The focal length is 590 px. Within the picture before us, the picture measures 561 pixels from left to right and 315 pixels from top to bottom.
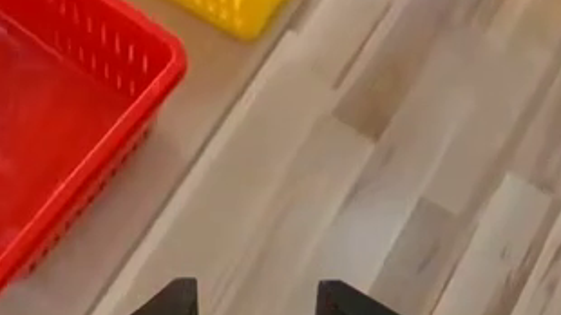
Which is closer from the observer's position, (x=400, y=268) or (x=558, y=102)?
(x=400, y=268)

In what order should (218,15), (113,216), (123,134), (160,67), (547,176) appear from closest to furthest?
1. (123,134)
2. (160,67)
3. (113,216)
4. (218,15)
5. (547,176)

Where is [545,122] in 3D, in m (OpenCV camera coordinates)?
(0.192, -0.025, 0.456)

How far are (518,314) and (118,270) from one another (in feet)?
0.93

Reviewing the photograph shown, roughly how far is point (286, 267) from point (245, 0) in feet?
0.67

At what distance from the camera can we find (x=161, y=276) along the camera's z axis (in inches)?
15.07

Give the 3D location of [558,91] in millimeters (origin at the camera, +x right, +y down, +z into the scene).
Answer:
(205, -48, 466)

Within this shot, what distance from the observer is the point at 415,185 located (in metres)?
0.43

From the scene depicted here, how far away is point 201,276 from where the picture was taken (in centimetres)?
38.6

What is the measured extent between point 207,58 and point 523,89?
0.28 m

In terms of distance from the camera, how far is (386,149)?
1.423 ft

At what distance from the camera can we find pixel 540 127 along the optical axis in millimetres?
453

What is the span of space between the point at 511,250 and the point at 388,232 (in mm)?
85

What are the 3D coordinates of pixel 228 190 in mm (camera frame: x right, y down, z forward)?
(-37, 24, 409)

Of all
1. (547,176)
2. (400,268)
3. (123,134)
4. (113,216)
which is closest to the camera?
(123,134)

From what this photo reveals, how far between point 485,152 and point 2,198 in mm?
334

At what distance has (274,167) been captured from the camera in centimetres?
41.9

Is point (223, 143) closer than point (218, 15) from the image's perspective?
No

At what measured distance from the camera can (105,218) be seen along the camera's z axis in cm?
24.4

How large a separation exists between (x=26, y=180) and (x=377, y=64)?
0.956ft

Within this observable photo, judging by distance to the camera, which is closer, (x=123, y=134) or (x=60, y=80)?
(x=123, y=134)

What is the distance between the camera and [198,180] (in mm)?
409

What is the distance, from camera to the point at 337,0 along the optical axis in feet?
1.55
